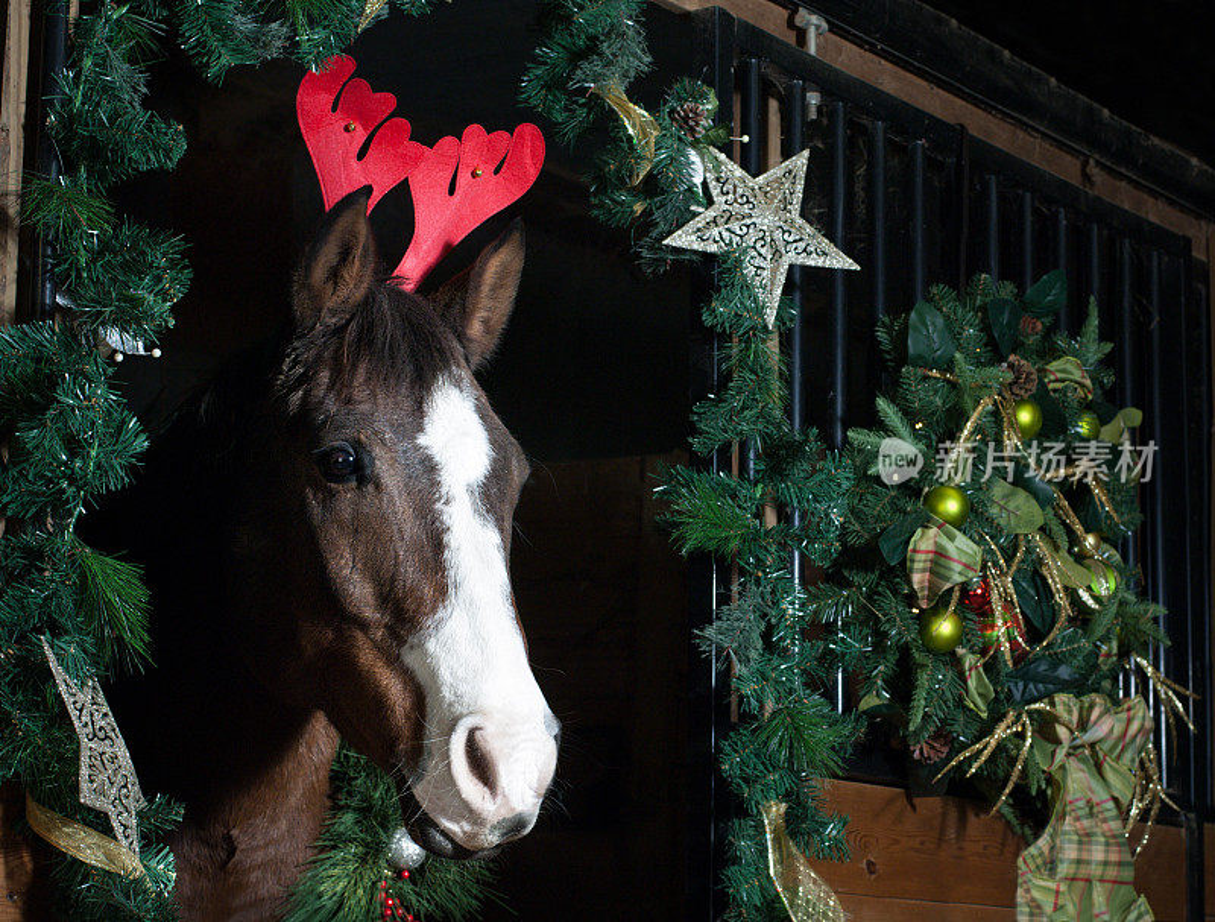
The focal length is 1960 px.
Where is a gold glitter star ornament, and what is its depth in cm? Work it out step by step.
Position in the image: (102, 757)
Edges: (44, 638), (137, 854)
Span in pixels = √((137 − 44)² + (854 − 638)²) = 235 px
Physical span ≈ 19.6 cm
Depth = focal length × physical span / span in pixels = 1960 × 19.6 / 235 = 163.5 cm
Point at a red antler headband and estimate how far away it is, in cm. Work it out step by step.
Position in the image: (398, 158)
Edges: (295, 104), (504, 207)
Span in pixels = √((504 − 295)² + (207 − 104)²) = 233 px
Physical span ≈ 23.3 cm
Depth = focal length × physical span / span in pixels = 1960 × 23.3 / 233 = 196.0 cm
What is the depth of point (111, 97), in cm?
168.4
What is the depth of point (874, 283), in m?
2.318
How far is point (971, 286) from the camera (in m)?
2.391
